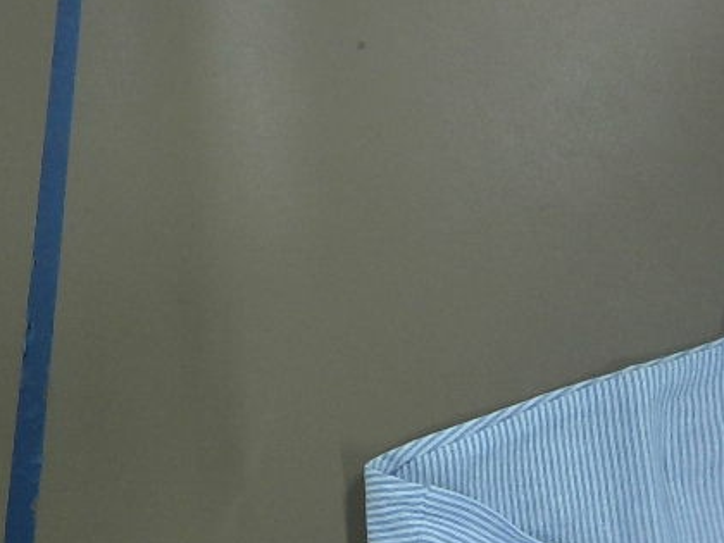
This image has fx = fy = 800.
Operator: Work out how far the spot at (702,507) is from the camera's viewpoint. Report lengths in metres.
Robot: 0.286
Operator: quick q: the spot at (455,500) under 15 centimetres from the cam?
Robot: no
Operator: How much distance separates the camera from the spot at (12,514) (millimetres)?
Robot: 256
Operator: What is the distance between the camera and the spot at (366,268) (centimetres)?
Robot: 30.2
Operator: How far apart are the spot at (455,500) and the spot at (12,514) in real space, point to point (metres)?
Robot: 0.147
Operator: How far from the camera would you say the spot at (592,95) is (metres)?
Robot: 0.339
